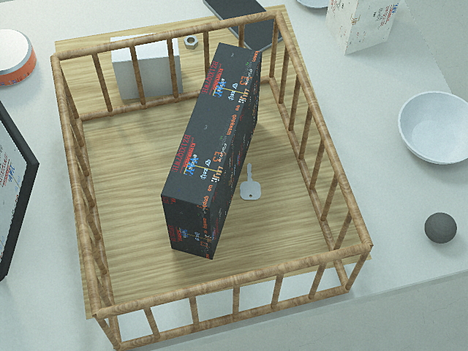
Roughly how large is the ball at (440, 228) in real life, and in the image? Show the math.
Real size ≈ 3.9 cm
Edges: (424, 228), (456, 228)
Size in pixels = 456 - 424 = 32 px
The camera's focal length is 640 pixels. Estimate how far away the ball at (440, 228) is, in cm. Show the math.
Distance = focal length × real size / size in pixels = 640 × 3.9 / 32 = 78.0 cm
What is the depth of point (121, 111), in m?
0.912
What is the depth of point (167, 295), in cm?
64.1
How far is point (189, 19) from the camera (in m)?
1.008
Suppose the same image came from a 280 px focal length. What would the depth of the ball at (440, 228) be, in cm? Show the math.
Distance = focal length × real size / size in pixels = 280 × 3.9 / 32 = 34.1 cm
